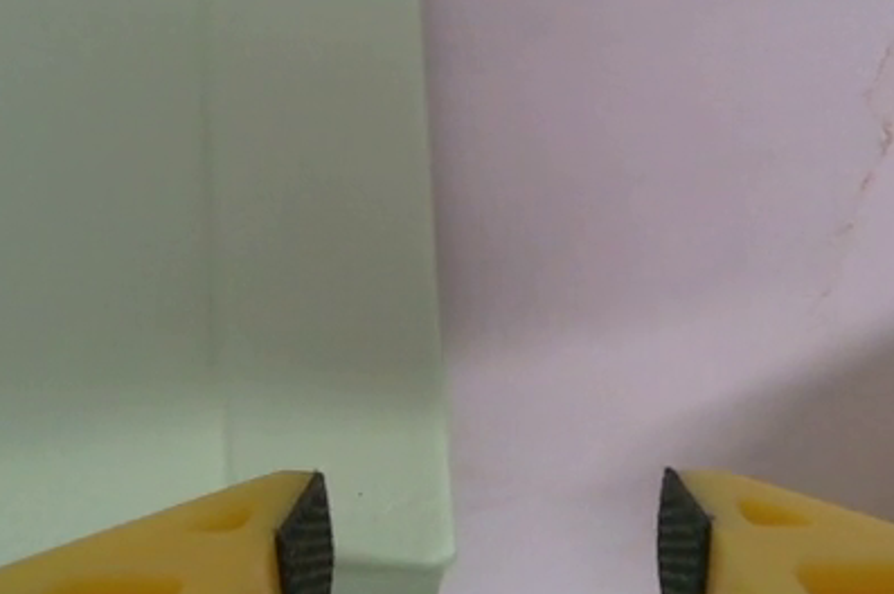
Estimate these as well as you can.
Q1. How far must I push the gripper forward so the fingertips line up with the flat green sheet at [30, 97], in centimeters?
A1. 8.0 centimeters.

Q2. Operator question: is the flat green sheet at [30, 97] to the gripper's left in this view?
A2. Yes.

